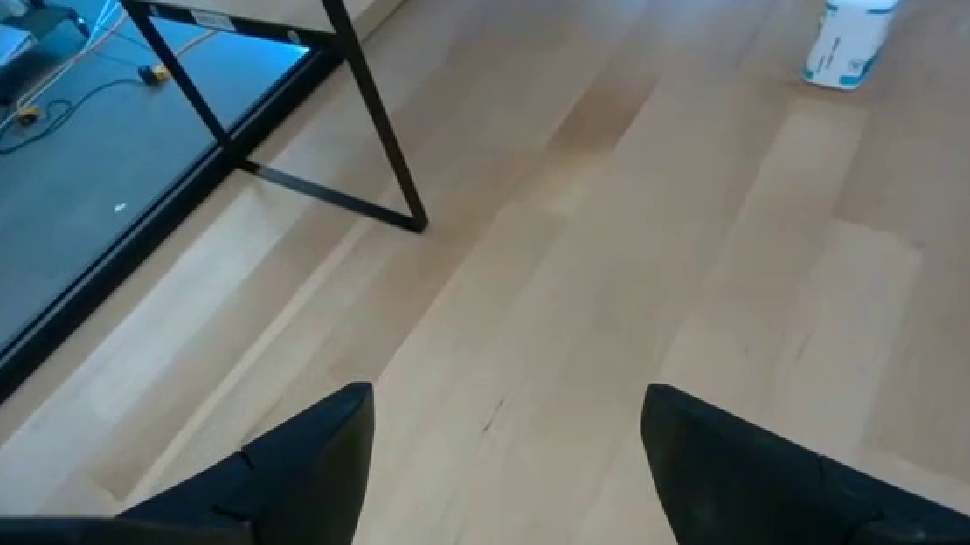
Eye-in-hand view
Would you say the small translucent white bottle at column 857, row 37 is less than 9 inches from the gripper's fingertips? No
